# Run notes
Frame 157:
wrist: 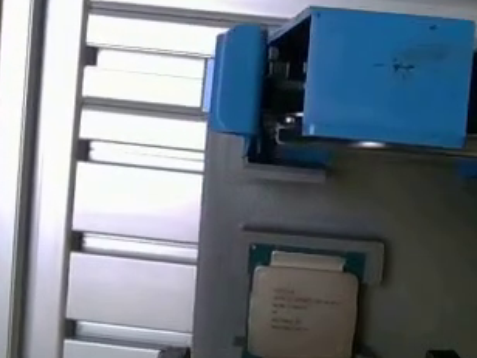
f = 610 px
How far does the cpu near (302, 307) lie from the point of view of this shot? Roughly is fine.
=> 231 mm
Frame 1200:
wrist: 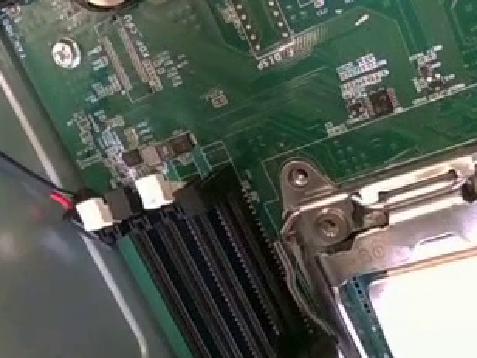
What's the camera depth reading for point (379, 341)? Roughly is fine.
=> 164 mm
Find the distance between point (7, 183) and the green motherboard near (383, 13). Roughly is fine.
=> 104 mm
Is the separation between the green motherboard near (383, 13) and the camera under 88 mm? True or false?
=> false
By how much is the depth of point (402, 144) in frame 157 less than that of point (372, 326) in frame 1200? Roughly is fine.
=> 69 mm
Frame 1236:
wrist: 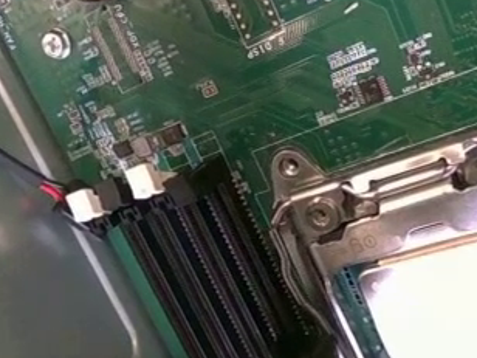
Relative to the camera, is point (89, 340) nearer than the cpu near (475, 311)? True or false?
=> false
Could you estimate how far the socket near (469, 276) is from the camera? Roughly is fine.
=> 139 mm
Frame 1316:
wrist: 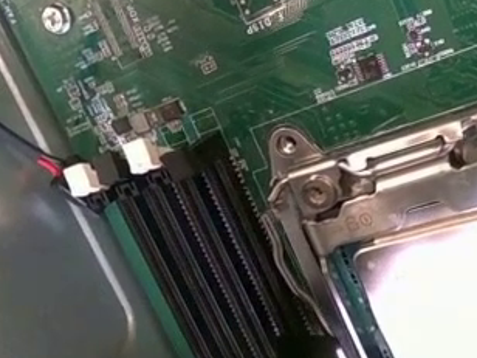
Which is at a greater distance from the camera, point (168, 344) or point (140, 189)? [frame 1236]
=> point (168, 344)
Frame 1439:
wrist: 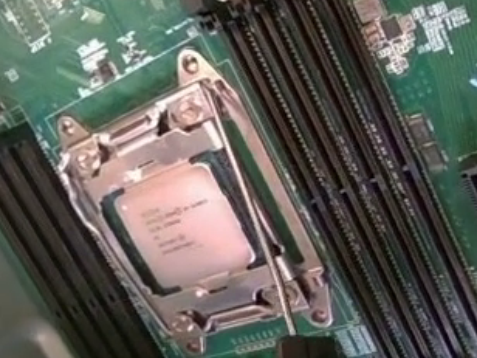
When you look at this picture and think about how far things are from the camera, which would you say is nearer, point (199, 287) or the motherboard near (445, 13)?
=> the motherboard near (445, 13)
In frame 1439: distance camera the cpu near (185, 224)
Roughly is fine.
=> 209 mm
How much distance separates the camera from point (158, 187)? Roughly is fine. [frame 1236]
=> 151 mm
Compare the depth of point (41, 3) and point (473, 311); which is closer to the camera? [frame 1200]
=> point (473, 311)
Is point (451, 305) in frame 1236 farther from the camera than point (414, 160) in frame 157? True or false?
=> false
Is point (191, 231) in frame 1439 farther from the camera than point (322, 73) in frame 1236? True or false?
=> true
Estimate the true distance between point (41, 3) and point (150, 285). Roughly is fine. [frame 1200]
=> 85 mm
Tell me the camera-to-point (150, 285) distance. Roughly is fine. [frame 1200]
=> 184 mm
